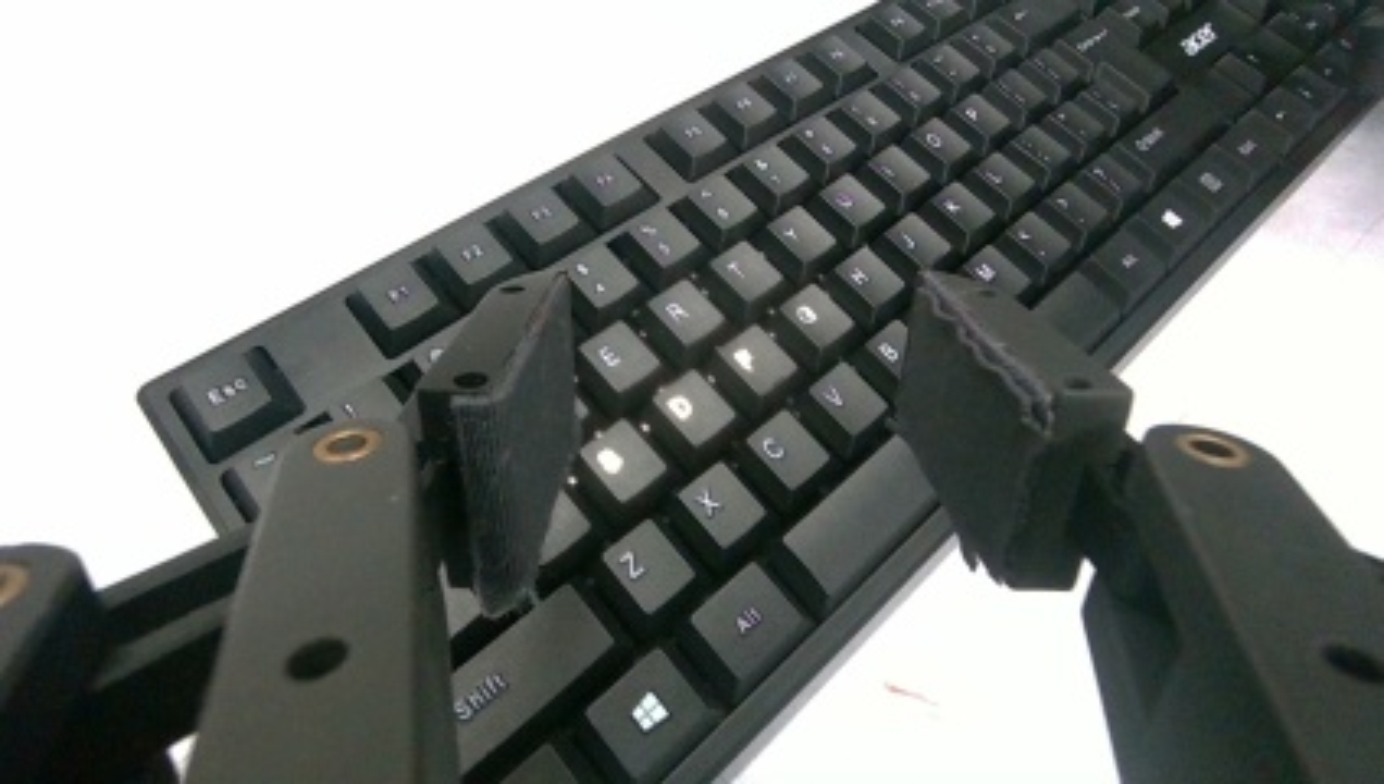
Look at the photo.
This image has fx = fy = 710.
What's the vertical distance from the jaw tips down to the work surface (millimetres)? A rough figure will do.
60mm

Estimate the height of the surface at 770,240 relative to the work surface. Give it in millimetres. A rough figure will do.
20mm

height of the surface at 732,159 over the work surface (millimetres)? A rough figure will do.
19mm

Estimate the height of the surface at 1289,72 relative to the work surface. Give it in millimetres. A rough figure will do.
16mm

